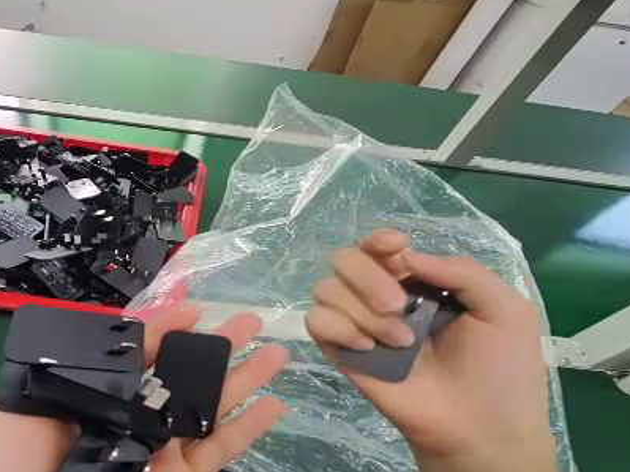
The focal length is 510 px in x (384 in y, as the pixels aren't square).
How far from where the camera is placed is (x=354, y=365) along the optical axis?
0.757 feet

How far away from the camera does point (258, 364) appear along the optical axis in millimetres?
214

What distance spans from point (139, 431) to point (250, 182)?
1.251ft

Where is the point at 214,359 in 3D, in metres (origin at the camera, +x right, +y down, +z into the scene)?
(-0.040, 0.065, 0.203)

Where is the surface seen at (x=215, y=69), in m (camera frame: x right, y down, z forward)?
(-0.358, -0.801, 1.802)

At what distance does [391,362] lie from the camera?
227 mm

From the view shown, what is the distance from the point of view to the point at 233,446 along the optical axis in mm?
202

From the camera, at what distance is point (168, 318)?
0.418 meters

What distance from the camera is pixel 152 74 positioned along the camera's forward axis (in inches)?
63.26

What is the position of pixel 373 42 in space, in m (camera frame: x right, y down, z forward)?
(0.208, -0.997, 2.071)

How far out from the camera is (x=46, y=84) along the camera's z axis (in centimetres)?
131.6

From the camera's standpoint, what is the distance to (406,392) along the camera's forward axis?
226 millimetres

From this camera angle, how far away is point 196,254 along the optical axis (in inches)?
18.10
